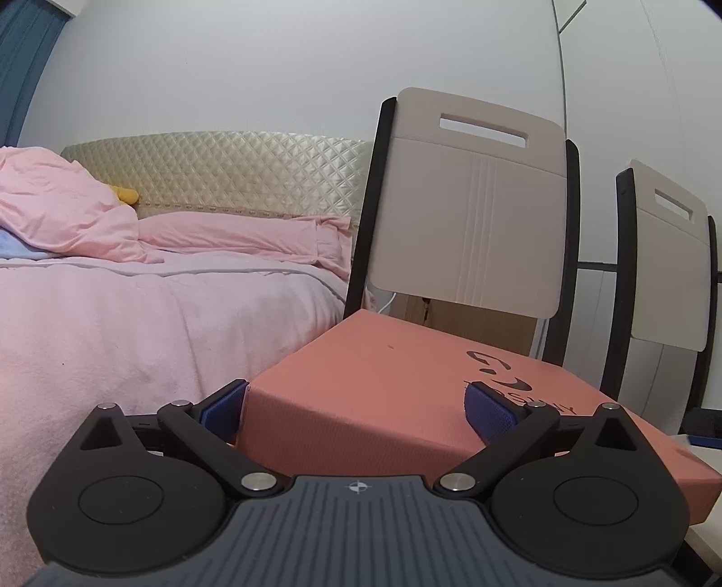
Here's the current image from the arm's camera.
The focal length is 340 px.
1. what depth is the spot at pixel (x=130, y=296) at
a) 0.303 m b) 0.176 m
b
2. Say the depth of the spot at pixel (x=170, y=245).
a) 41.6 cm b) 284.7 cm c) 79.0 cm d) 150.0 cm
c
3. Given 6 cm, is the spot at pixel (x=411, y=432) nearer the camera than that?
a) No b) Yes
a
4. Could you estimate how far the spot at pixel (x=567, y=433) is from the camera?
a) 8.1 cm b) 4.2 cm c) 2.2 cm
a
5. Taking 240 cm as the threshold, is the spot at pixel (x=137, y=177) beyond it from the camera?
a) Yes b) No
b
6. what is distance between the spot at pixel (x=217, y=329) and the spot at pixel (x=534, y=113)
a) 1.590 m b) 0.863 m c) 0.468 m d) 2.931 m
a
